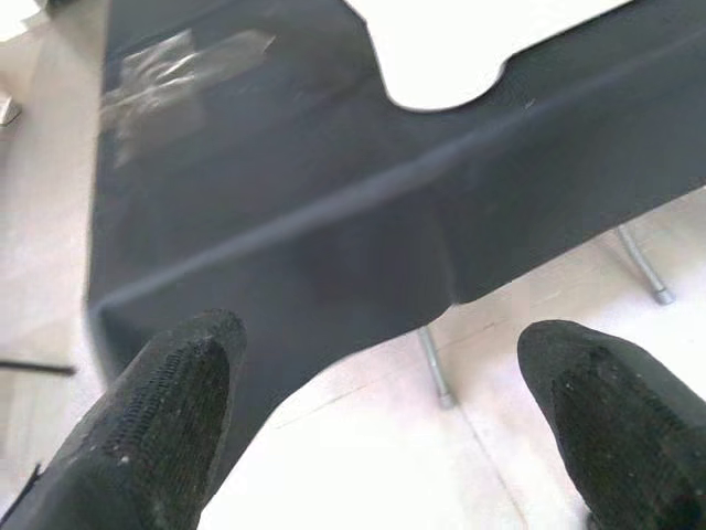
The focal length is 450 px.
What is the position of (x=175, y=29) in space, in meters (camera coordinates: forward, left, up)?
(0.372, 0.148, 0.198)

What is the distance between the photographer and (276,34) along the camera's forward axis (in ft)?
1.04

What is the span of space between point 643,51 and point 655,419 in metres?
0.21

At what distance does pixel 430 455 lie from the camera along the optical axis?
0.79 meters

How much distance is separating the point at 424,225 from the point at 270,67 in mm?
157

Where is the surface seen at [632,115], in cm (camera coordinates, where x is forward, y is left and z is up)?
(21.1, -13.3, 7.2)

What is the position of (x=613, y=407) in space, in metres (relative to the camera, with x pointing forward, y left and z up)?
(0.072, -0.042, -0.023)

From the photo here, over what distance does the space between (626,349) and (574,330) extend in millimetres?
16

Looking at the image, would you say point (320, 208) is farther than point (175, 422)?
Yes

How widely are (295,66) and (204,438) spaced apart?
26.2 cm

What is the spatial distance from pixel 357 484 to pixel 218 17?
2.398 ft

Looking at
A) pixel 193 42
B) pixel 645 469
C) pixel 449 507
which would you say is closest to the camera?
pixel 645 469

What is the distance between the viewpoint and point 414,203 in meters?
0.21

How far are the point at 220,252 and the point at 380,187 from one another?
0.08m

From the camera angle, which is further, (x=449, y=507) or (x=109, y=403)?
(x=449, y=507)

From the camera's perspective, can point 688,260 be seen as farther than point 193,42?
Yes

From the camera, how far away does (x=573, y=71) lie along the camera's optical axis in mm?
211

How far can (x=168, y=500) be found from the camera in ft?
0.21

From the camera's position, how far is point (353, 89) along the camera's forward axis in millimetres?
252

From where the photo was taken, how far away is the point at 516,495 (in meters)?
0.72

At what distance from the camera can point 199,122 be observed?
0.28 meters

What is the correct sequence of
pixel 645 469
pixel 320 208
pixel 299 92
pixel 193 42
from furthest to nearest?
pixel 193 42
pixel 299 92
pixel 320 208
pixel 645 469

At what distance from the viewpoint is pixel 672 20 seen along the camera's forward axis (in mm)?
215
